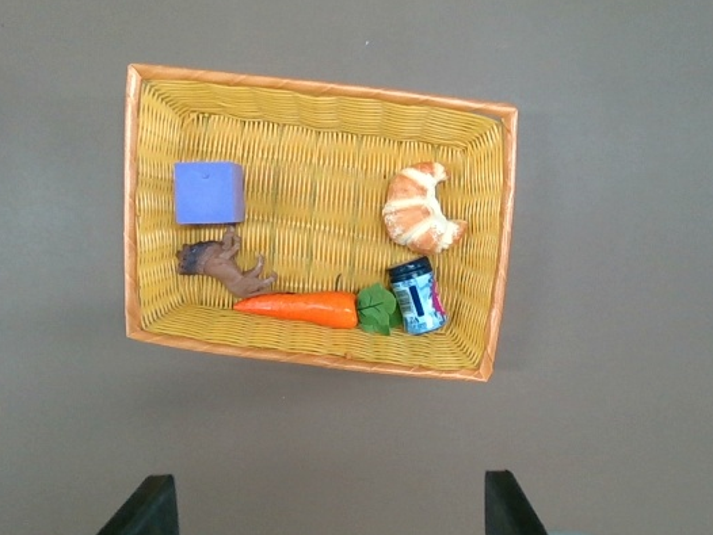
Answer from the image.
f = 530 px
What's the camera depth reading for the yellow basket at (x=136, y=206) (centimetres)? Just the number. 54.9
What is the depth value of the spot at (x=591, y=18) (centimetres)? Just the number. 57.6
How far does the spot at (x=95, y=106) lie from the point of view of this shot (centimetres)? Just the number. 60.5
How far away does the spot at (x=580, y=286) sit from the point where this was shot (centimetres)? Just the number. 59.9
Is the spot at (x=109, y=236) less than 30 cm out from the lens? no
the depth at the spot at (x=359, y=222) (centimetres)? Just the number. 60.1
